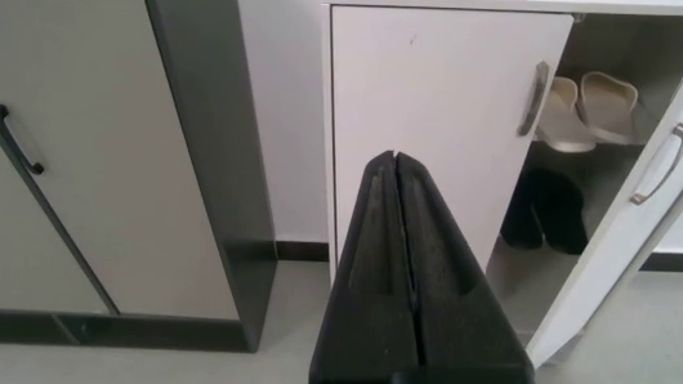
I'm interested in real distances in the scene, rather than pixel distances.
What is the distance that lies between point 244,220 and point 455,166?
40.0 cm

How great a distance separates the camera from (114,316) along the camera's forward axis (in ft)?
2.690

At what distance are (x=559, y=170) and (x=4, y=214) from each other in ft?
2.999

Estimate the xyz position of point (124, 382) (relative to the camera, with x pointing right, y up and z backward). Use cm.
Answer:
(-42.5, -37.2, -86.7)

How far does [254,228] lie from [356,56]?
1.568 feet

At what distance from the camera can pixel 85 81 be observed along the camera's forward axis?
1.569 ft

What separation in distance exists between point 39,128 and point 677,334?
1.233m

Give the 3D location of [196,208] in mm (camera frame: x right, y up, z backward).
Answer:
(-199, -21, -601)

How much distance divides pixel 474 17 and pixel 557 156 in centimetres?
49.1

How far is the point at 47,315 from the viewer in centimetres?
83.8

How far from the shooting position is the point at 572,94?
584mm

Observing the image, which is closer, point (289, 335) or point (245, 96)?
point (245, 96)

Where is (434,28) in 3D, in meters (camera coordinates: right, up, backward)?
(0.090, 0.159, -0.411)

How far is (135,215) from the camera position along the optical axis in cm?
62.3

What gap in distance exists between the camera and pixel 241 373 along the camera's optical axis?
0.878m

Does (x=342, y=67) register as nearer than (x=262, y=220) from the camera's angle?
Yes

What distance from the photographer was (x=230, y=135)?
2.142 ft

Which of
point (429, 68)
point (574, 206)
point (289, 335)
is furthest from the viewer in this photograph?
point (289, 335)

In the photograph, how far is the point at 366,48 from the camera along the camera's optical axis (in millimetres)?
428

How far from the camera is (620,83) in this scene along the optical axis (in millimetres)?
582

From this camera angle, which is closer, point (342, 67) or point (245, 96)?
point (342, 67)

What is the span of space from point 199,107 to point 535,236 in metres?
0.539

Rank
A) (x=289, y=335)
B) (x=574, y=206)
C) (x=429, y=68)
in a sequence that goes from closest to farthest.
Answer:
(x=429, y=68)
(x=574, y=206)
(x=289, y=335)
